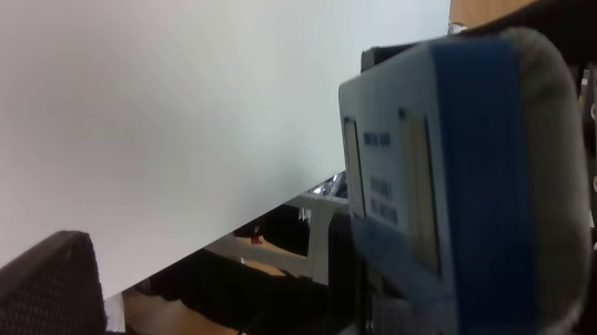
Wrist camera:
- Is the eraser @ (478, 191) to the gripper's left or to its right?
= right
